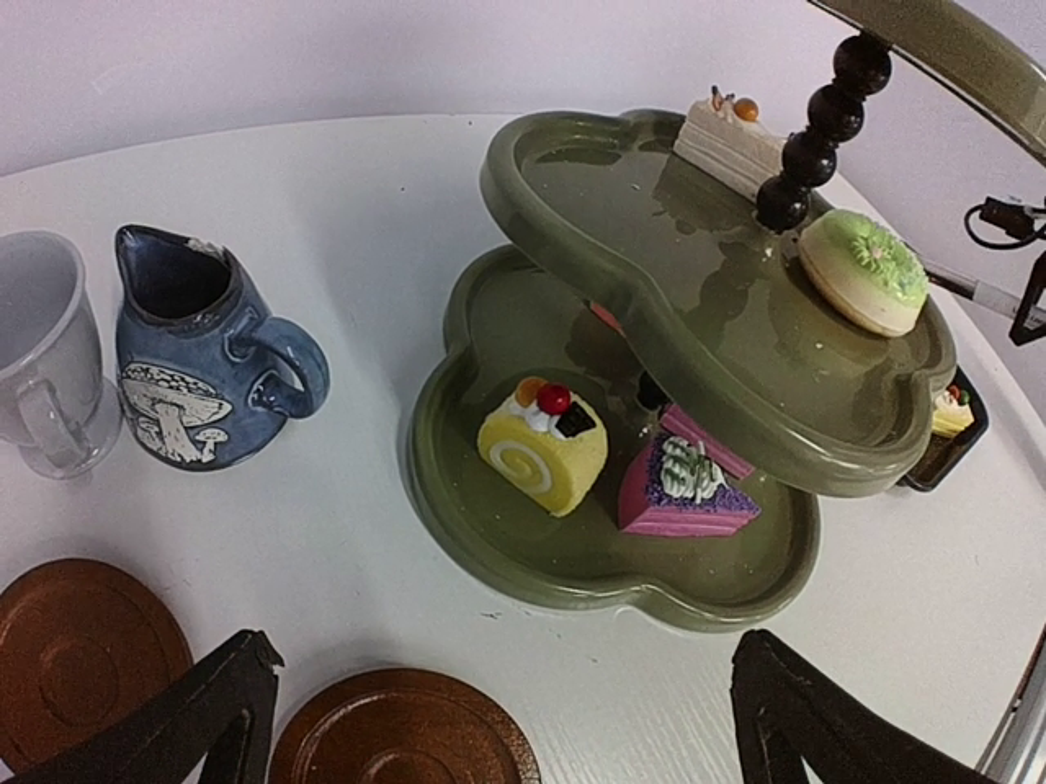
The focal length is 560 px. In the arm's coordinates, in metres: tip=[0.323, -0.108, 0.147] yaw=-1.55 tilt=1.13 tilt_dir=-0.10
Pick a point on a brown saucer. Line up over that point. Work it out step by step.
Brown saucer: at (386, 726)
Spot straight below the gripper: (421, 717)
Error right in the picture ≈ -0.014 m
Error up in the picture ≈ -0.005 m
Picture right, in the arm's axes = (cos(yaw), sin(yaw)) = (cos(-1.55), sin(-1.55)) = (0.021, -1.000)
Picture up, in the arm's axes = (-sin(yaw), cos(yaw)) = (1.000, 0.021)
Move = error right · picture right + error up · picture up = -0.014 · (0.021, -1.000) + (-0.005) · (1.000, 0.021) = (-0.005, 0.014) m
New position = tip + move = (0.323, -0.108) + (-0.005, 0.014) = (0.318, -0.094) m
Distance to move = √((-0.005)² + 0.014²) = 0.015 m
Lined up before the move (within 0.02 m)? 0.015 < 0.02, so yes
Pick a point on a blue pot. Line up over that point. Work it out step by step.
Blue pot: at (216, 371)
Spot straight below the gripper: (421, 717)
Error right in the picture ≈ -0.104 m
Error up in the picture ≈ 0.117 m
Picture right, in the arm's axes = (cos(yaw), sin(yaw)) = (cos(-1.55), sin(-1.55)) = (0.021, -1.000)
Picture up, in the arm's axes = (-sin(yaw), cos(yaw)) = (1.000, 0.021)
Move = error right · picture right + error up · picture up = -0.104 · (0.021, -1.000) + 0.117 · (1.000, 0.021) = (0.115, 0.106) m
New position = tip + move = (0.323, -0.108) + (0.115, 0.106) = (0.438, -0.002) m
Distance to move = √(0.115² + 0.106²) = 0.156 m
Lined up before the move (within 0.02 m)? 0.156 ≥ 0.02, so no
